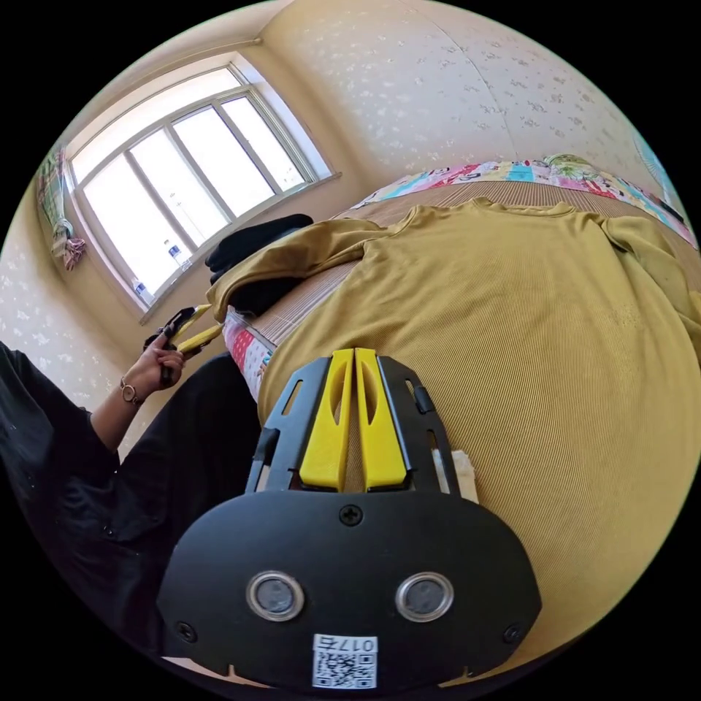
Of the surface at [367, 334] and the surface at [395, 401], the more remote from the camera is the surface at [367, 334].
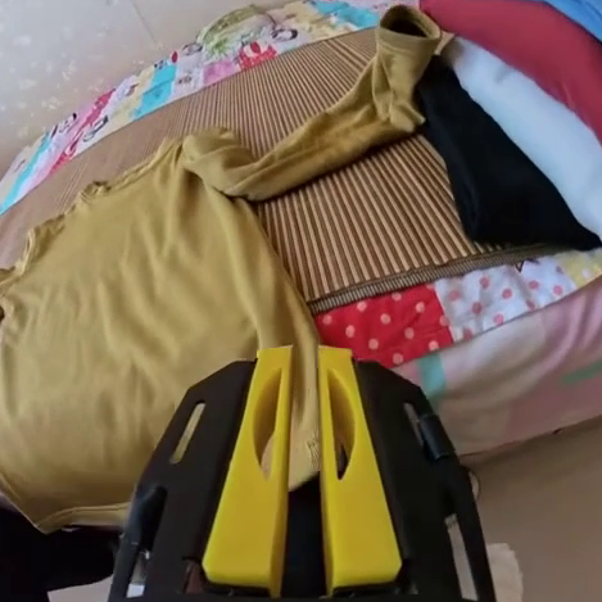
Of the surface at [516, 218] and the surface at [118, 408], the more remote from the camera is the surface at [118, 408].
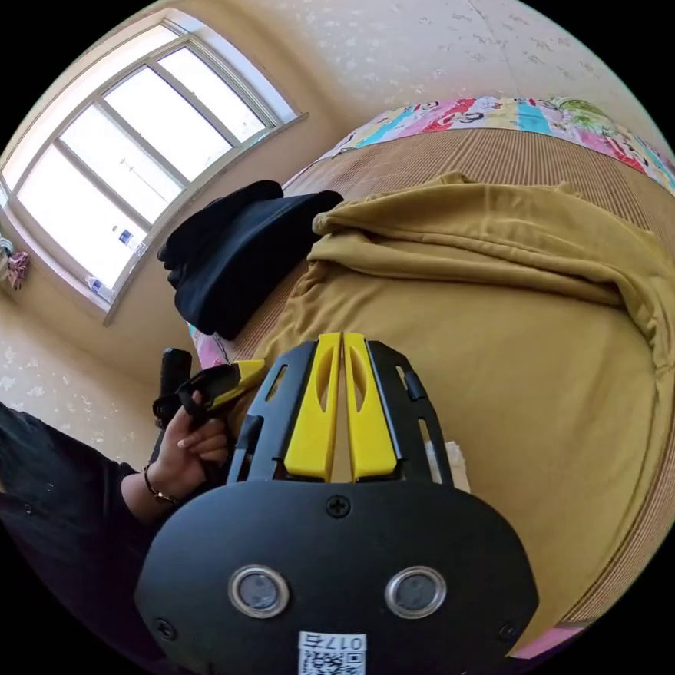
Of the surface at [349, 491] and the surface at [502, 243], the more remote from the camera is the surface at [502, 243].
